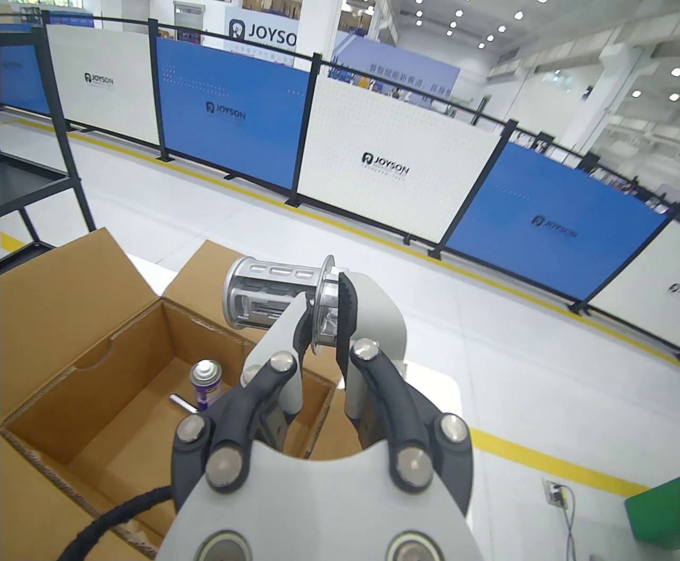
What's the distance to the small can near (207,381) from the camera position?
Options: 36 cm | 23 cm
36 cm
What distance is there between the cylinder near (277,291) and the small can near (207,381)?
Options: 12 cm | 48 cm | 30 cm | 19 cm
30 cm
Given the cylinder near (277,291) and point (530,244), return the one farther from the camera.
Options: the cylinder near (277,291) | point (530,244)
point (530,244)
